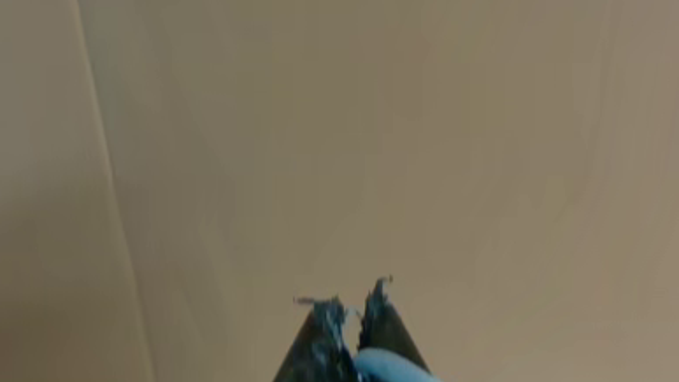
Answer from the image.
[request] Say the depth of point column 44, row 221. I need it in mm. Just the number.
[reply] 259
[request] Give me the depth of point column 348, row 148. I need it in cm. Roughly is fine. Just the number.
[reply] 21
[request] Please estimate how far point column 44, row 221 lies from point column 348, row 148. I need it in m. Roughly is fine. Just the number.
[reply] 0.15
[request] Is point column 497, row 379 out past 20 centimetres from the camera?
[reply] Yes.
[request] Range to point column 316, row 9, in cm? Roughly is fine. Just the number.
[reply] 18
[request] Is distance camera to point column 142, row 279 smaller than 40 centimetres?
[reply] Yes.
